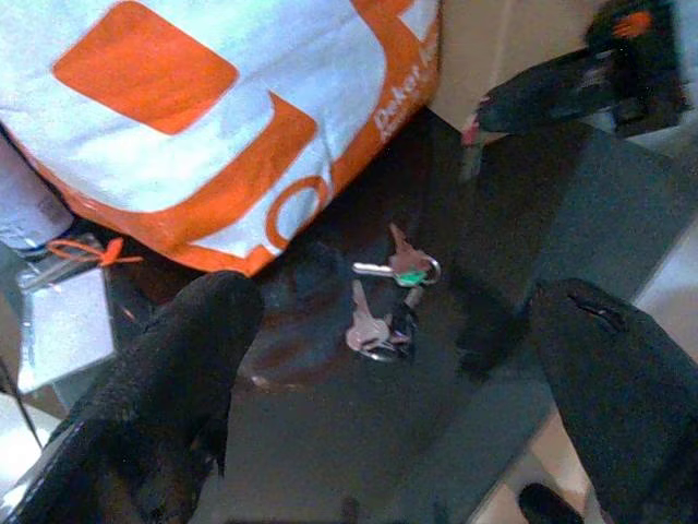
Question: The surface at (573,190) closer than 7.9 in to the lens?
Answer: no

Question: From this vantage point, how far off is the surface at (31,292), in inches?
Answer: From where the picture was taken, the surface at (31,292) is about 12.9 in away.

Question: How far is it from the surface at (31,292) over to the surface at (573,190), in inches?
Answer: The segment joining the surface at (31,292) and the surface at (573,190) has a length of 16.4 in.

Question: Looking at this photo, what's the depth of the surface at (589,187), in inches?
Answer: Looking through the camera, the surface at (589,187) is about 13.6 in away.

Question: What distance separates the surface at (61,328) from the camera, in inches?
Answer: Looking through the camera, the surface at (61,328) is about 12.1 in away.

Question: How far are the surface at (59,217) and the surface at (425,61) from each other, in inches?
Answer: The distance of the surface at (59,217) from the surface at (425,61) is about 12.2 in.

Question: Work out how far the surface at (425,61) is from the camera's viewpoint. (in inches)
Answer: The depth at the surface at (425,61) is 13.2 in.

